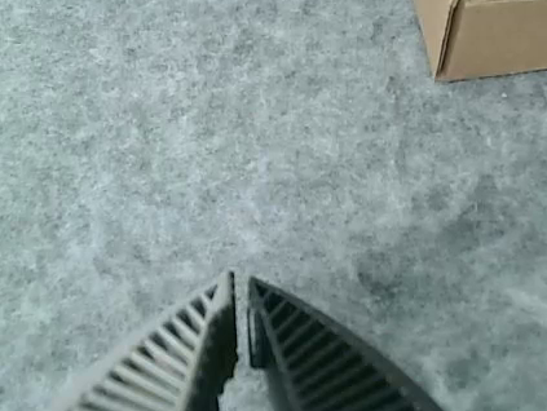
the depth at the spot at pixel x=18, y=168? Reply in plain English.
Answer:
The camera sees the spot at pixel x=18, y=168 at a depth of 19.7 cm.
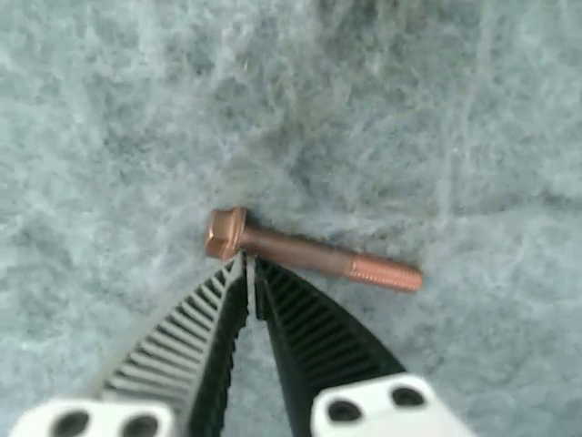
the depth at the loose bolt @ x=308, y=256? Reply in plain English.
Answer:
The camera sees the loose bolt @ x=308, y=256 at a depth of 13.2 cm.
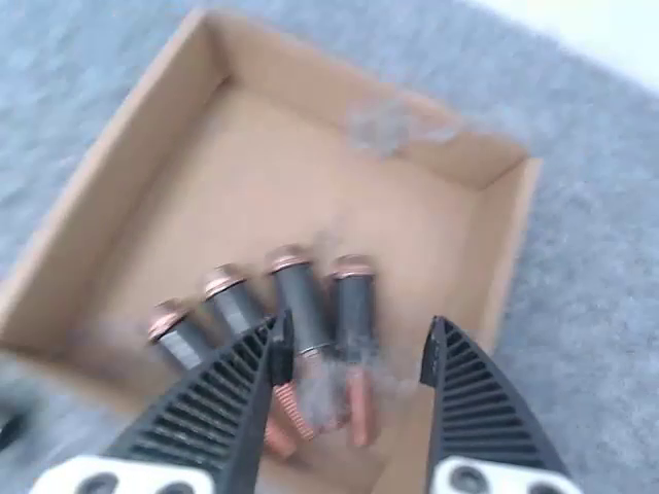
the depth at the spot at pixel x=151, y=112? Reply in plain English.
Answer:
The camera sees the spot at pixel x=151, y=112 at a depth of 18.0 cm.
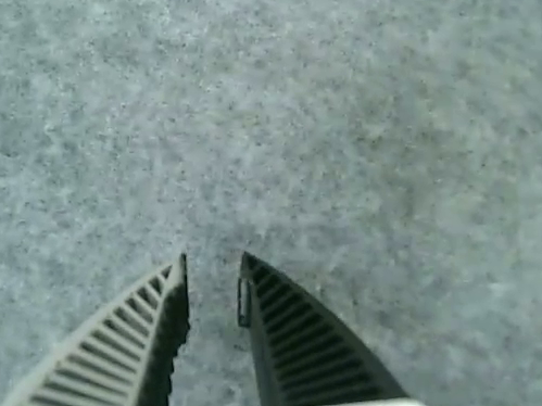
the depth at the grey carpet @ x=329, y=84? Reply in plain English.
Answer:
The camera sees the grey carpet @ x=329, y=84 at a depth of 15.1 cm.
